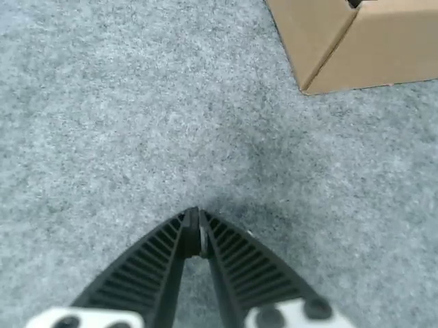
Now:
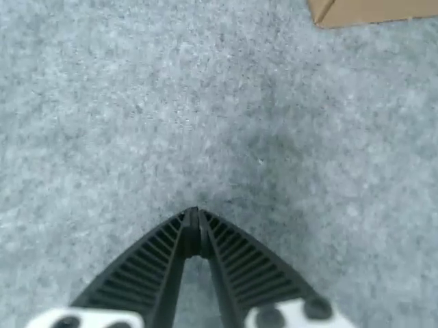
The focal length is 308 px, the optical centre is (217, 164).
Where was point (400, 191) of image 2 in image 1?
[390, 260]
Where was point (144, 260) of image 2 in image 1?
on the gripper
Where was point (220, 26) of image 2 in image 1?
[209, 94]
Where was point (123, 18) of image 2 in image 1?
[113, 86]
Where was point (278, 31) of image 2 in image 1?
[265, 98]
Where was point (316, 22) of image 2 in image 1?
[301, 90]
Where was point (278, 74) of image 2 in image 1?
[266, 140]
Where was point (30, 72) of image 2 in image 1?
[16, 142]
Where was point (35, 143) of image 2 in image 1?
[16, 217]
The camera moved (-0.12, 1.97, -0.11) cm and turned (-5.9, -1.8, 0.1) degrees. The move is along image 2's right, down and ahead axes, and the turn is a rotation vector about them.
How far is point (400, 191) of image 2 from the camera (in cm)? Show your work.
In image 1: (390, 260)
Lens distortion: small
Corrected for the turn = (390, 260) rotated by (5.9, 1.8, -0.1) degrees = (398, 227)
Parallax in y = 227 − 191 = 36 px
Pixels from centre = 227 − 164 = 63 px
Depth = (focal length × move down − pixels from centre × move ahead) ÷ parallax = (308 × 1.97 − 63 × (-0.11)) ÷ 36 = (606.76 − (-6.93)) ÷ 36 = 613.69 ÷ 36 = 17.0 cm
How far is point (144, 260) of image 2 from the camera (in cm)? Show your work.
In image 1: it moves with the camera, so can't triangulate
Depth by eye ≈ 9.7 cm
